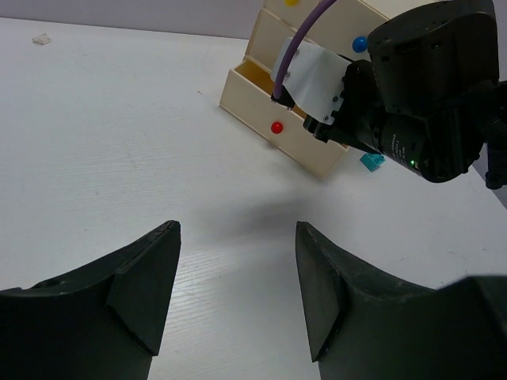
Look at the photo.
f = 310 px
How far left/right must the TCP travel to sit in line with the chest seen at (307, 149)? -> right 101 mm
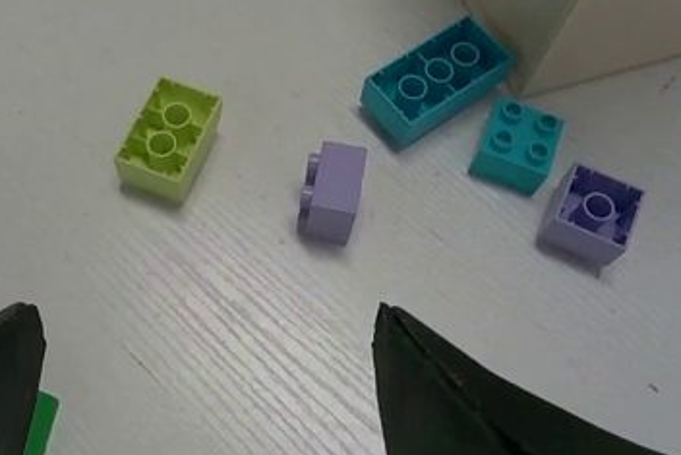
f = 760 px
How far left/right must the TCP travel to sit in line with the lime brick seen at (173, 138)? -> left 24 mm
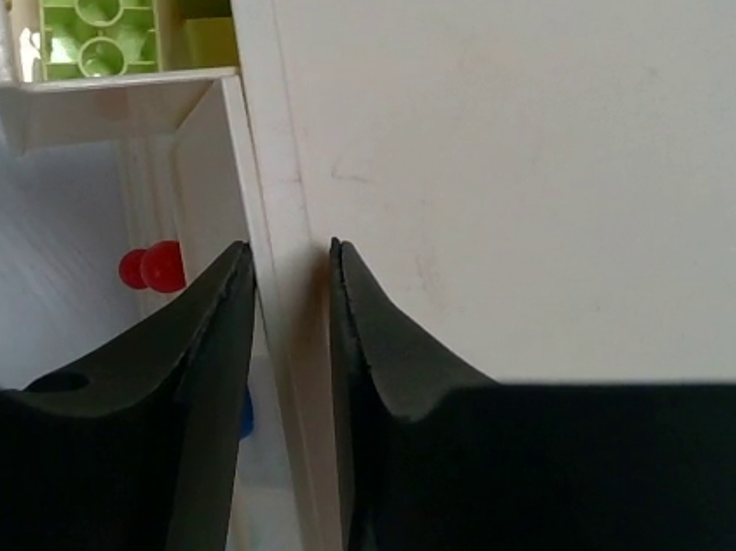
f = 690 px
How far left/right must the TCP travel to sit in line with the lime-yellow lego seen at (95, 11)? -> left 52 mm
